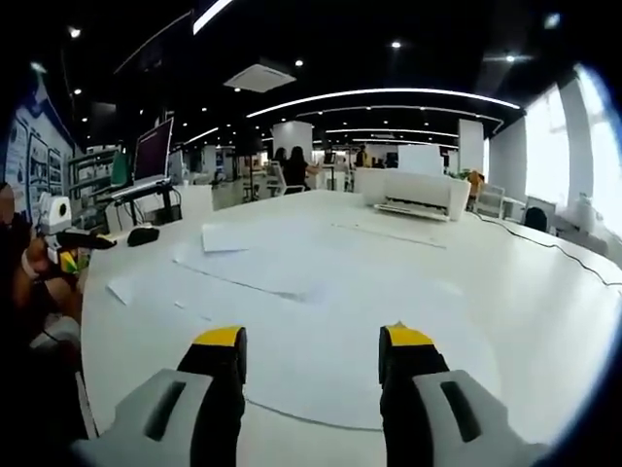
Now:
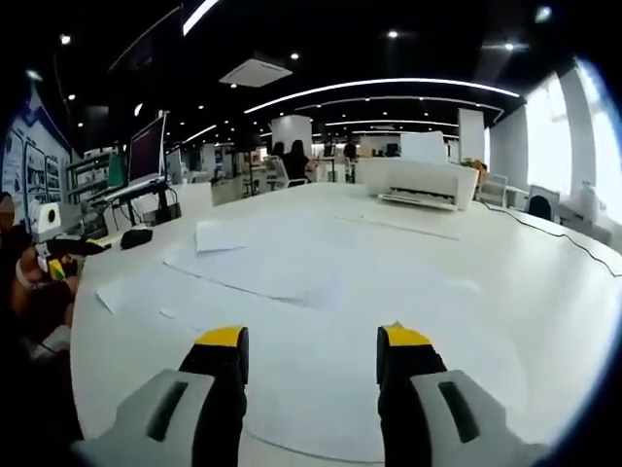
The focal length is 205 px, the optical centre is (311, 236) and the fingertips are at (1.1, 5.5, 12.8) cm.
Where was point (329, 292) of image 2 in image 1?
[325, 293]
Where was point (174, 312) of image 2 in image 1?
[185, 304]
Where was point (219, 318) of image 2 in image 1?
[227, 310]
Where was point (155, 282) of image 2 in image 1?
[164, 277]
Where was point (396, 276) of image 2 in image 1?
[385, 280]
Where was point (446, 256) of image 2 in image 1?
[434, 263]
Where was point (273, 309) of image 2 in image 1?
[277, 305]
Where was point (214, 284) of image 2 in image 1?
[222, 281]
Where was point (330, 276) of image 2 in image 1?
[326, 278]
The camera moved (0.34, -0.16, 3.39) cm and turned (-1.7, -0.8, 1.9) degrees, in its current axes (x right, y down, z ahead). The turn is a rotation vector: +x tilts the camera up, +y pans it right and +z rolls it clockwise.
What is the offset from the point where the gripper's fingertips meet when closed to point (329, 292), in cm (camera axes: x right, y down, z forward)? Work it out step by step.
Match in image 1: (325, 293)
Lens distortion: small
Corrected for the turn = (325, 293) rotated by (1.7, 0.8, -1.9) degrees = (330, 286)
Shift in y = 286 − 292 = -6 px, too small to triangulate
Estimated depth ≈ 22.0 cm
Right of the camera ≈ 2.0 cm
Down from the camera ≈ 6.2 cm
From the fingertips = (right, down, depth) − fingertips = (2.0, 6.2, 22.0) − (1.1, 5.5, 12.8) = (0.9, 0.7, 9.2) cm
Is that point where the fingertips would close? no
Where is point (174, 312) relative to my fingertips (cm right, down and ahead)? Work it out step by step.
Match in image 1: (185, 304)
Lens distortion: too large to triangulate
Estimated depth ≈ 17.8 cm
Right of the camera ≈ -15.2 cm
Down from the camera ≈ 8.5 cm
From the fingertips = (right, down, depth) − fingertips = (-15.2, 8.5, 17.8) − (1.1, 5.5, 12.8) = (-16.3, 3.0, 5.0) cm
Is that point where the fingertips would close? no
